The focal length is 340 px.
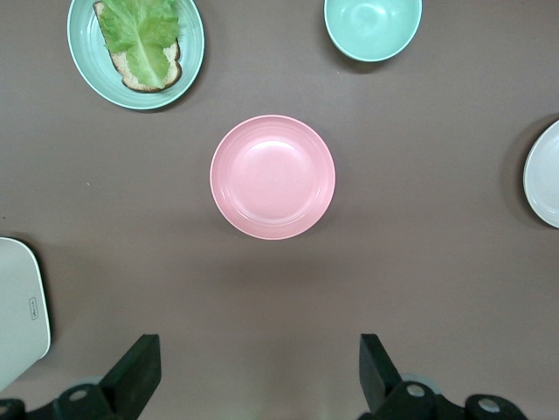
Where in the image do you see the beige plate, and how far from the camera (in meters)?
(545, 175), 0.550 meters

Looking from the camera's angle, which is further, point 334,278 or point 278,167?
point 334,278

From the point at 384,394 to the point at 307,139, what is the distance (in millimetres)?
460

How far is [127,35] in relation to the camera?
0.488 metres

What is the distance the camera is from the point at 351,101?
539 millimetres

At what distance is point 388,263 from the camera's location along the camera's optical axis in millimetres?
591

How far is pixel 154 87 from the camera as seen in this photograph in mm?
499

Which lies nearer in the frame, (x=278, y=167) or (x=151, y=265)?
(x=278, y=167)

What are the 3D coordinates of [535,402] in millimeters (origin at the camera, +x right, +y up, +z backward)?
(486, -362, -646)

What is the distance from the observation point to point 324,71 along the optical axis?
0.529m

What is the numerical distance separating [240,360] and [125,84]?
20.07 inches

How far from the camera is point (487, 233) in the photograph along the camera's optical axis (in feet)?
1.906

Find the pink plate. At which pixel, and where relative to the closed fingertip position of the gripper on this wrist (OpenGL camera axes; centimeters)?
[272, 177], offset (-0.6, 12.2, -39.4)

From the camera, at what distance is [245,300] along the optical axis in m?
0.604

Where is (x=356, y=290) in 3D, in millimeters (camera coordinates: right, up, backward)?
(132, -135, -600)

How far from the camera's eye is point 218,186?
1.798 ft

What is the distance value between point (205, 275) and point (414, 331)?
392 millimetres

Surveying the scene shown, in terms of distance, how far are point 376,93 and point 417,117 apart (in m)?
0.079
